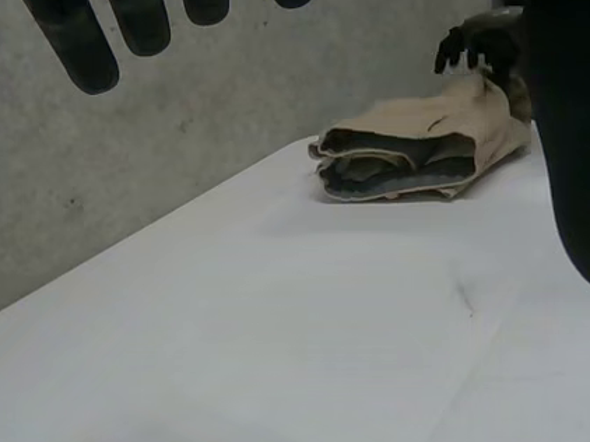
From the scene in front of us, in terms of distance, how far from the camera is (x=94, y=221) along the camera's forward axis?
0.726 meters

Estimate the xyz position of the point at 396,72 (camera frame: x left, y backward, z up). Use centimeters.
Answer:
(-22.9, -123.0, 33.7)

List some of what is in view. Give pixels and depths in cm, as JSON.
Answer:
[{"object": "tan garment", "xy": [420, 146], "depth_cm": 57.9}]

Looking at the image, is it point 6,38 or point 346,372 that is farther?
point 6,38

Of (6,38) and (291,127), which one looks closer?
(6,38)

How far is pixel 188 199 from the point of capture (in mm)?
835

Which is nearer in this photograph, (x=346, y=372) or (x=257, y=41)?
(x=346, y=372)

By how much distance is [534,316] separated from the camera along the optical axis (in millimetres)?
358

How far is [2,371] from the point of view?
49.8 centimetres

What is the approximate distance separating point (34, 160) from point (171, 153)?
196 mm

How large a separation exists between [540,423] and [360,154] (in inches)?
14.86

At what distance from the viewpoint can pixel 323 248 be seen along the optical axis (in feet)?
1.761

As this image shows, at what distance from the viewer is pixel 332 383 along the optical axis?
1.158 feet

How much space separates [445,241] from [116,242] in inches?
18.13

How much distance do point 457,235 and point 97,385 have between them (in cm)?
32.4

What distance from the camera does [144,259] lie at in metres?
0.657

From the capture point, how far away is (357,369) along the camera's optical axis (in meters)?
0.358

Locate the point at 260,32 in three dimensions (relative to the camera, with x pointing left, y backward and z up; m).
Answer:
(0.057, -0.923, 0.318)
